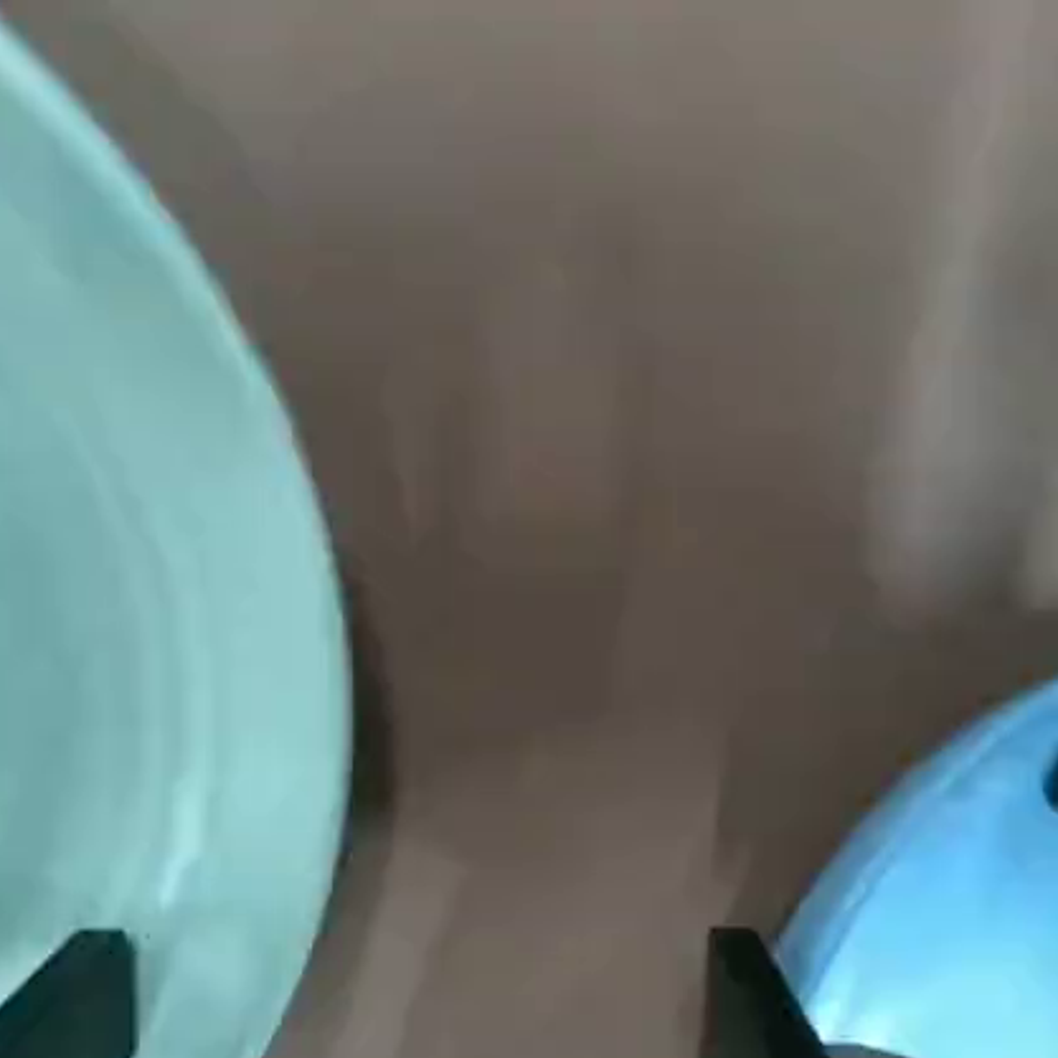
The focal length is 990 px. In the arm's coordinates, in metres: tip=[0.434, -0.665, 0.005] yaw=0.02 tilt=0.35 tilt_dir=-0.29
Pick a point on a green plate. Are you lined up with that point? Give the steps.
Green plate: pixel (8, 686)
Spot straight below the gripper: (404, 899)
Gap right in the picture ≈ -0.058 m
Gap up in the picture ≈ 0.044 m
Picture right, in the arm's axes = (cos(yaw), sin(yaw)) = (cos(0.02), sin(0.02)) = (1.000, 0.020)
Picture up, in the arm's axes = (-sin(yaw), cos(yaw)) = (-0.020, 1.000)
Move = gap right × picture right + gap up × picture up = -0.058 × (1.000, 0.020) + 0.044 × (-0.020, 1.000) = (-0.059, 0.043) m
Goal = tip + move = (0.434, -0.665) + (-0.059, 0.043) = (0.375, -0.622) m
Distance to move = √((-0.059)² + 0.043²) = 0.073 m
Lined up (within 0.02 m)? 0.073 ≥ 0.02, so no
